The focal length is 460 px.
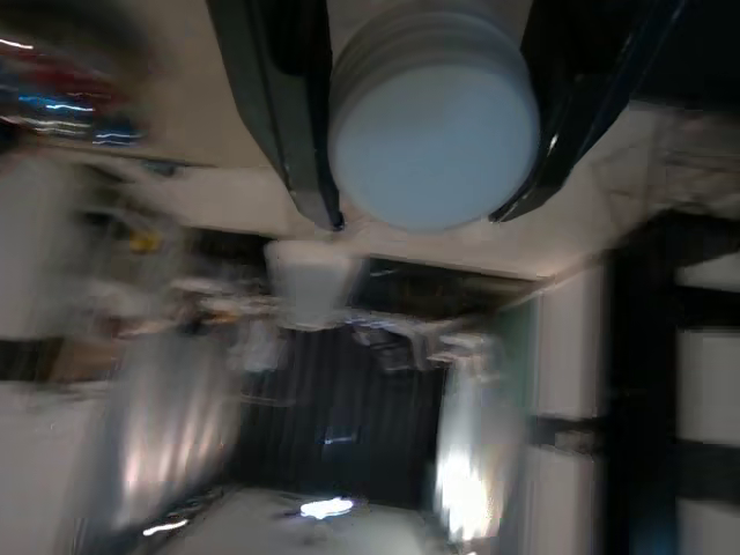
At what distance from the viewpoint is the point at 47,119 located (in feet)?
1.563

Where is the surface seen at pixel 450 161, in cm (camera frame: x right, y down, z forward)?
(1.3, -1.9, 7.3)

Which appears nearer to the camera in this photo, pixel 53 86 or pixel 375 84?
pixel 375 84

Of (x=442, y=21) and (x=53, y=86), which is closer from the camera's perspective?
(x=442, y=21)

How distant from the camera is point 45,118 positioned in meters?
0.475

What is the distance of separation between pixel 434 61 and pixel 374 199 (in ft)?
0.079

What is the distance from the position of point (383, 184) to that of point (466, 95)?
0.063 ft

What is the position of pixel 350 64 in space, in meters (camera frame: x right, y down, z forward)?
(-0.003, -0.033, 0.071)

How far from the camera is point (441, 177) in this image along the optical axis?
0.075 meters

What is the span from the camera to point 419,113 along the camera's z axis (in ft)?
0.222

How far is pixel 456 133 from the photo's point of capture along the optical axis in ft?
0.229

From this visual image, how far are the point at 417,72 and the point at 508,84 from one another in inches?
0.52

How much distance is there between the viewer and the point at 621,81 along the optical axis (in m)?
0.064

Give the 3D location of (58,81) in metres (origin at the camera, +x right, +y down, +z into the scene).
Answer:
(-0.308, -0.196, 0.456)

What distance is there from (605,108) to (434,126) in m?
0.024

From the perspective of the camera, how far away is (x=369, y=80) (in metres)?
0.067

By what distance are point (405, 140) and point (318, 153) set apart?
14mm

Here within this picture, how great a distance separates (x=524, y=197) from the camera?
8.3cm

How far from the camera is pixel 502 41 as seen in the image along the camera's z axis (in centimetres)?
6.9

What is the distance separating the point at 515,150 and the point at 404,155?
0.017 metres
